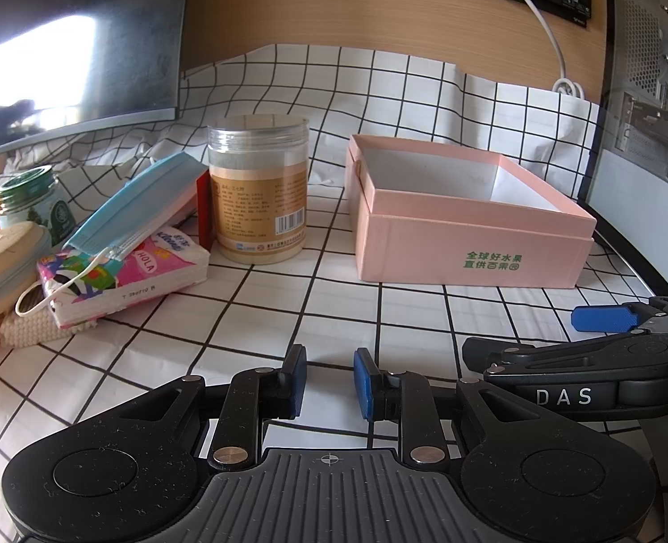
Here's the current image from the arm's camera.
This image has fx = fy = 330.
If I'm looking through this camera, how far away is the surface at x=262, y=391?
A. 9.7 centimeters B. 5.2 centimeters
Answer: A.
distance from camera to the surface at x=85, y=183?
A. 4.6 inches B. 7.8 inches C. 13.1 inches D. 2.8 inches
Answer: C.
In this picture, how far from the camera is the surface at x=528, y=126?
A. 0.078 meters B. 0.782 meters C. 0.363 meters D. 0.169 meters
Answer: C.
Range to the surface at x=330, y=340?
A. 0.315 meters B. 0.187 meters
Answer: B.
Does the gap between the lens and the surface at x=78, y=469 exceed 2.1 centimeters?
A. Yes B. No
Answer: A.
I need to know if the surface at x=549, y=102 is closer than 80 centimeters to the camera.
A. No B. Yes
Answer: B.
